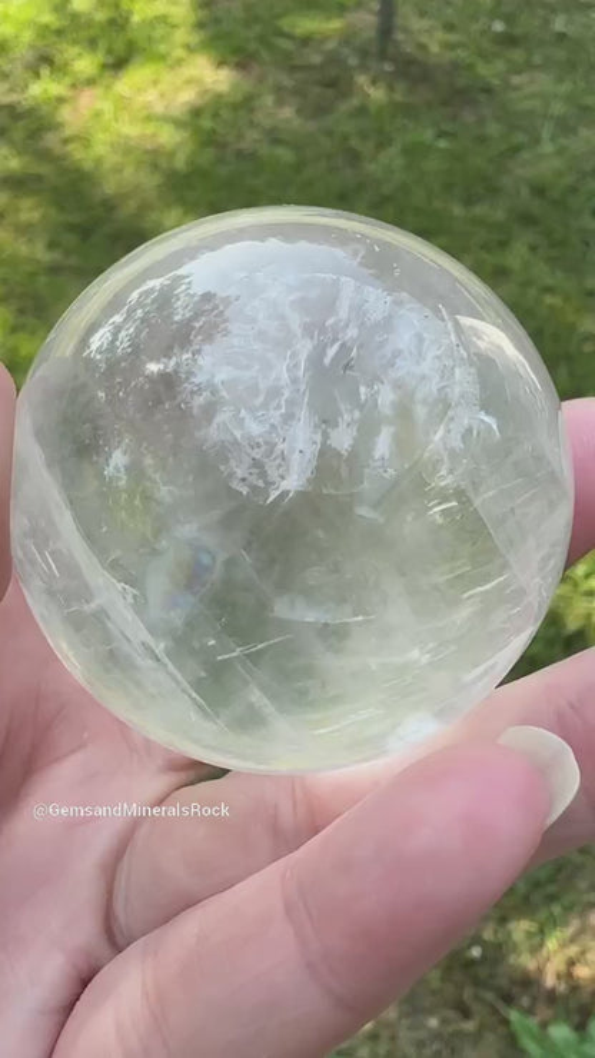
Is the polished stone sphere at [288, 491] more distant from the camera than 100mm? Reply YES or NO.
YES.
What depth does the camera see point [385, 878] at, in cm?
23.0cm.
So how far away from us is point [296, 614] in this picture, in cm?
24.0cm.
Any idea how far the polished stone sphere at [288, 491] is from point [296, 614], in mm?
15mm.
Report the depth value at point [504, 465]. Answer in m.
0.249m.
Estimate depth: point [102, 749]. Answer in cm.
30.1cm.
